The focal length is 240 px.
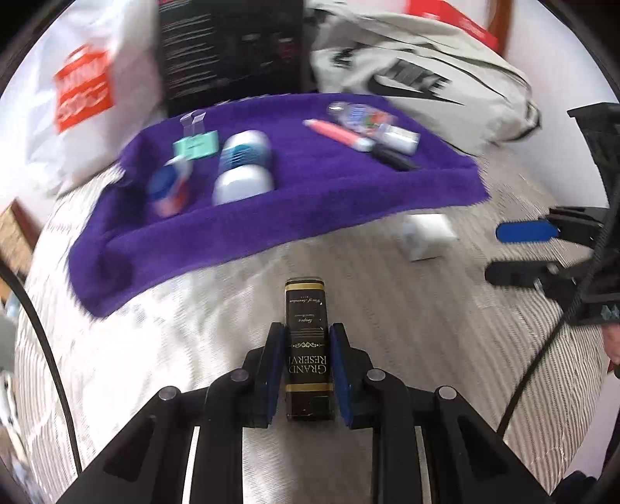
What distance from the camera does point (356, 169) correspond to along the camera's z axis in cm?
21.1

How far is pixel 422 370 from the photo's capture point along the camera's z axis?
0.394 ft

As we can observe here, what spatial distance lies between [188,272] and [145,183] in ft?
0.363

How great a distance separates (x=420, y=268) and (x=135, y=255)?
0.197 metres

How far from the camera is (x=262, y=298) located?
143mm

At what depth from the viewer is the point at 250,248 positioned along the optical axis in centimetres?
15.6

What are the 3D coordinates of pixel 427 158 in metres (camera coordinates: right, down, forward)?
(0.140, -0.128, 0.228)

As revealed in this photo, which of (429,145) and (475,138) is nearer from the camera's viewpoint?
(429,145)

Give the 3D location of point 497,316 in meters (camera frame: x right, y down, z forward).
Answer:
(0.148, 0.037, 0.138)

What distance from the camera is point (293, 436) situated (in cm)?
10.0

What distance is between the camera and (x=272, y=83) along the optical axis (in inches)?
10.83

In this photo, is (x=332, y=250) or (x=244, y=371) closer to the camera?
(x=244, y=371)

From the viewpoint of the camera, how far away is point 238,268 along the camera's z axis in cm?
15.4

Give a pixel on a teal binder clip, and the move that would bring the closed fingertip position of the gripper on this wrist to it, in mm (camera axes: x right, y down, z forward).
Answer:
(192, 146), offset (-121, -165, 77)

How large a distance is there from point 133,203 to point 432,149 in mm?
306

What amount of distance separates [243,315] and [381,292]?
8.8 centimetres

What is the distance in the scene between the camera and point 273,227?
150 mm

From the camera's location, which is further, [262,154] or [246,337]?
[262,154]
